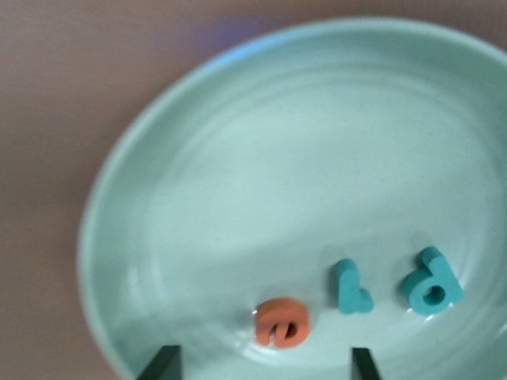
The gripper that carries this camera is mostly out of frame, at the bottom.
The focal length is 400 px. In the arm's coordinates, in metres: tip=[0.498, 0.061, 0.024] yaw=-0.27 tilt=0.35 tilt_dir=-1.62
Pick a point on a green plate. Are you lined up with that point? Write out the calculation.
Green plate: pixel (366, 141)
Where the gripper would land: (266, 331)
Gap right in the image ≈ 0.041 m
Gap up in the image ≈ 0.086 m
Image right, in the arm's axes = (cos(yaw), sin(yaw)) = (cos(-0.27), sin(-0.27)) = (0.964, -0.267)
Image up, in the arm's axes = (-sin(yaw), cos(yaw)) = (0.267, 0.964)
Move = gap right × image right + gap up × image up = 0.041 × (0.964, -0.267) + 0.086 × (0.267, 0.964) = (0.062, 0.072) m
New position = tip + move = (0.498, 0.061) + (0.062, 0.072) = (0.560, 0.133) m
Length of the move = √(0.062² + 0.072²) = 0.095 m
Lined up (within 0.02 m)? 0.095 ≥ 0.02, so no
